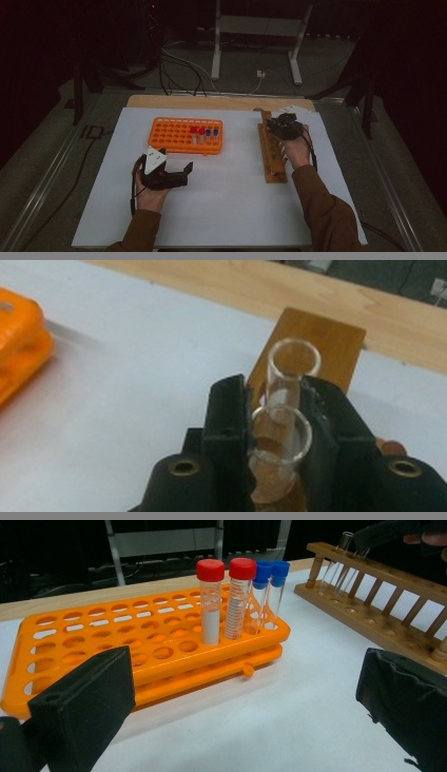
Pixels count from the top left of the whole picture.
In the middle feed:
* **farthest of pixel column 384, row 289 and pixel column 137, row 476:** pixel column 384, row 289
* **straight-line distance pixel column 215, row 264 to pixel column 100, row 491:** 239 millimeters
* **camera range to pixel column 100, row 491:** 202 millimeters
